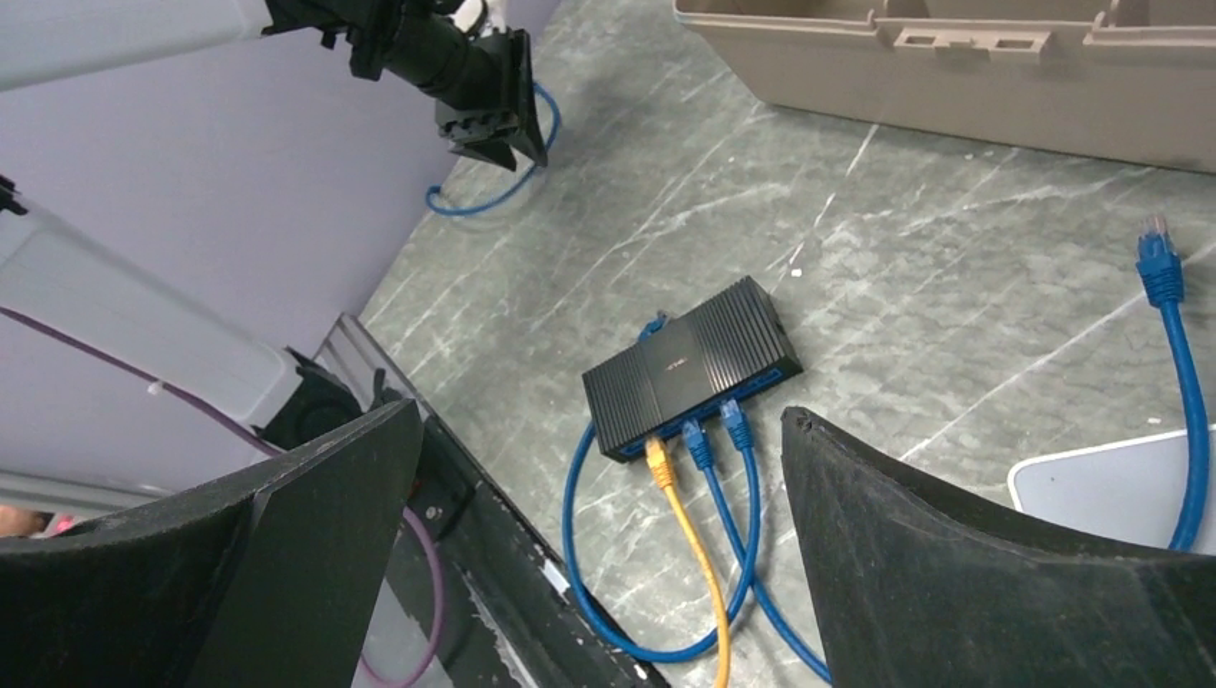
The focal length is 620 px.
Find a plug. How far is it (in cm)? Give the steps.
Location: (1159, 265)
Edge pixels: (1146, 230), (1172, 302)
Size in the image = √((1172 - 1146)² + (302 - 230)²) = 77 px
Physical size ≈ 3.5 cm
Distance = focal length × physical size / size in the image = 620 × 3.5 / 77 = 28.2 cm
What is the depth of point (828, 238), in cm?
41.0
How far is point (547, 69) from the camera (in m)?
0.727
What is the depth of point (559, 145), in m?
0.646
